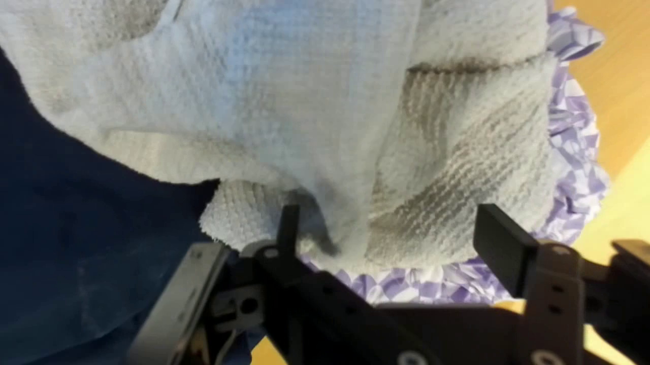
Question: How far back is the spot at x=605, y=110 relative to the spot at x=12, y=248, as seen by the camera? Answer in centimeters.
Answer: 10.1 cm.

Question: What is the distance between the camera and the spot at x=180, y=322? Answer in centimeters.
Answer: 8.4 cm.

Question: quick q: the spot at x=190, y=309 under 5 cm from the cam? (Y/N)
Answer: N.

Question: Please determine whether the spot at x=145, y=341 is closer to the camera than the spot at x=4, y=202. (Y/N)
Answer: Y.

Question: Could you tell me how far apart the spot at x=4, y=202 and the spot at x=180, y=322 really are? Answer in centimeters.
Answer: 14.3 cm.

